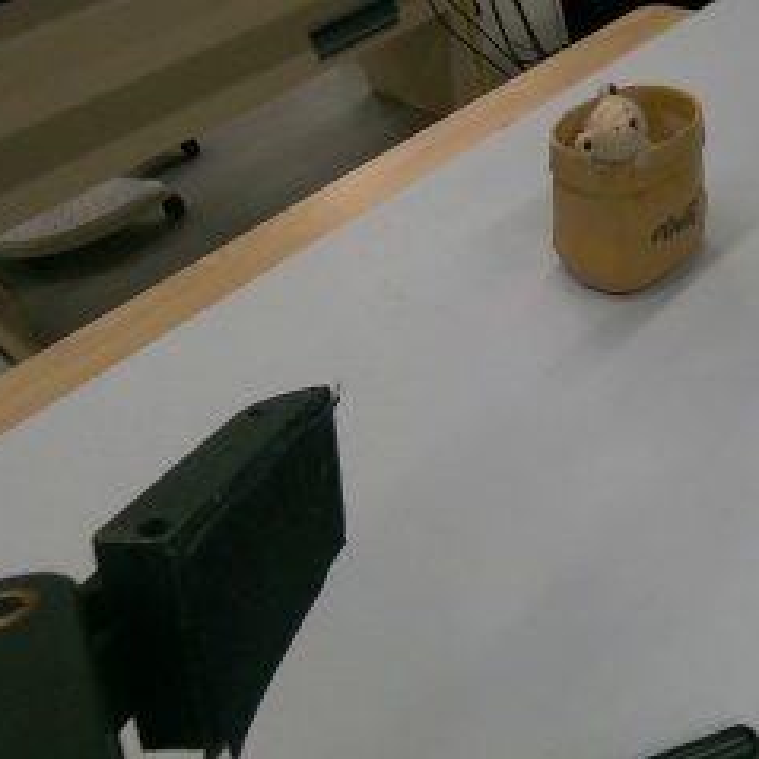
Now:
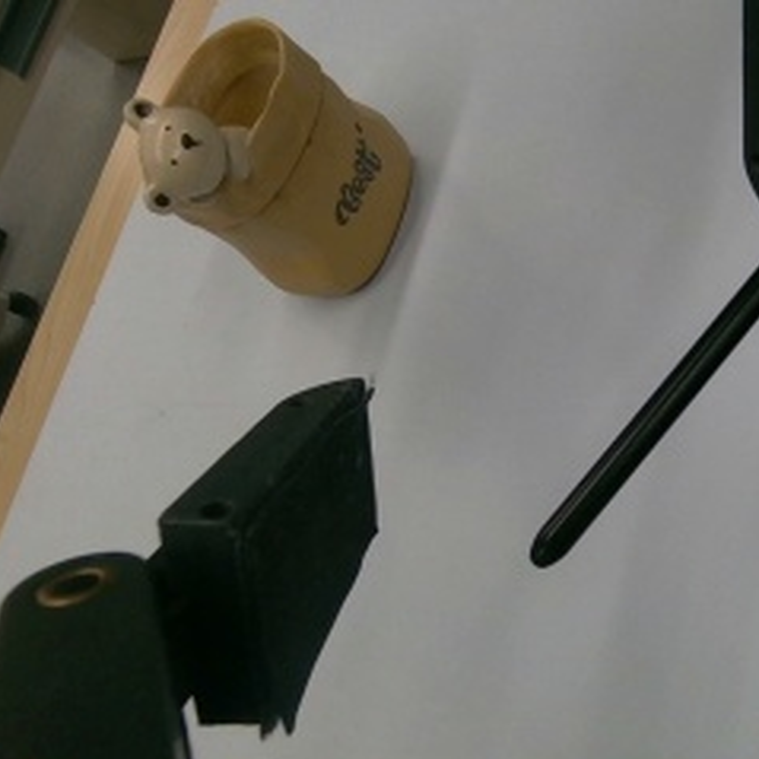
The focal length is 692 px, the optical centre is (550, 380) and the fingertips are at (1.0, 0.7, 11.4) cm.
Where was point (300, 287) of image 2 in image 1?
[583, 265]
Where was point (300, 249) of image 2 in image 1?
[609, 240]
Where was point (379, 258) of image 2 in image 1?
[646, 283]
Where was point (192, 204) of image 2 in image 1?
[587, 162]
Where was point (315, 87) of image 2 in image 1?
[697, 151]
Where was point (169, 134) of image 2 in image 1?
[624, 112]
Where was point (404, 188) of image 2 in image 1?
[688, 252]
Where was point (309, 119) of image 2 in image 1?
[685, 164]
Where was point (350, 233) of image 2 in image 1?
[646, 253]
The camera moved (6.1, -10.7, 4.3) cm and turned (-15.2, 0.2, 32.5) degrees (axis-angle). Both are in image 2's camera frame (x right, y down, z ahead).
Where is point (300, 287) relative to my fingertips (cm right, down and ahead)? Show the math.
Same point in image 1: (583, 265)
Lens distortion: small
Corrected for the turn = (583, 265) rotated by (15.2, -0.2, -32.5) degrees = (457, 74)
Parallax in y = 74 - 287 = -213 px
Pixels from centre = 74 - 380 = -306 px
Depth = (focal length * move down - pixels from centre * move ahead) / parallax = (692 * (-10.7) - (-306) * 4.3) / (-213) = (-7404.4 - (-1315.8)) / (-213) = -6088.6 / (-213) = 28.6 cm
Right of the camera = (x - centre x) * depth / focal length = (300 - 550) * 28.6 / 692 = -10.3 cm
Down from the camera = (y - centre y) * depth / focal length = (287 - 380) * 28.6 / 692 = -3.8 cm
From the fingertips = (right, down, depth) - fingertips = (-10.3, -3.8, 28.6) - (1.0, 0.7, 11.4) = (-11.3, -4.5, 17.2) cm
Would the fingertips close on that exact spot? no
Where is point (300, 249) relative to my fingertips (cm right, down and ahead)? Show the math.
Same point in image 1: (609, 240)
Lens distortion: small
Corrected for the turn = (609, 240) rotated by (15.2, -0.2, -32.5) degrees = (465, 33)
Parallax in y = 33 - 249 = -216 px
Pixels from centre = 33 - 380 = -347 px
Depth = (focal length * move down - pixels from centre * move ahead) / parallax = (692 * (-10.7) - (-347) * 4.3) / (-216) = (-7404.4 - (-1492.1)) / (-216) = -5912.3 / (-216) = 27.4 cm
Right of the camera = (x - centre x) * depth / focal length = (300 - 550) * 27.4 / 692 = -9.9 cm
Down from the camera = (y - centre y) * depth / focal length = (249 - 380) * 27.4 / 692 = -5.2 cm
From the fingertips = (right, down, depth) - fingertips = (-9.9, -5.2, 27.4) - (1.0, 0.7, 11.4) = (-10.9, -5.9, 16.0) cm
Would the fingertips close on that exact spot? no
